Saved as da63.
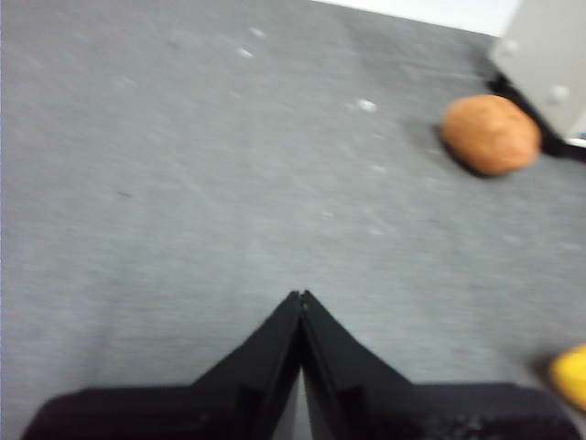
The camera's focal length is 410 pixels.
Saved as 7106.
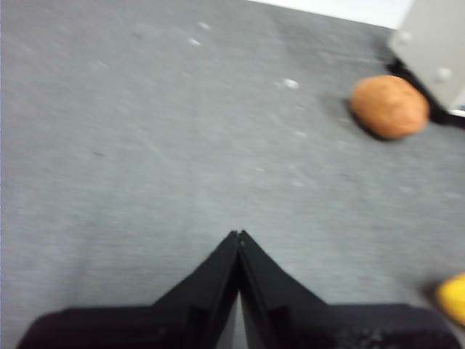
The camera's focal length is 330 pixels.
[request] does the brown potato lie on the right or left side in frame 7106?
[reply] right
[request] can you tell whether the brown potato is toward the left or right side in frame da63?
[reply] right
